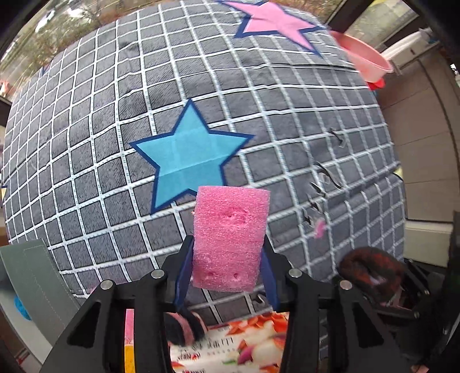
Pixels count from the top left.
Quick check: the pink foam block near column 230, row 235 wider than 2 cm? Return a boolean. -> True
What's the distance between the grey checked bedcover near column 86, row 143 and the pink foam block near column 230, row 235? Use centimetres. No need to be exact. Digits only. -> 21
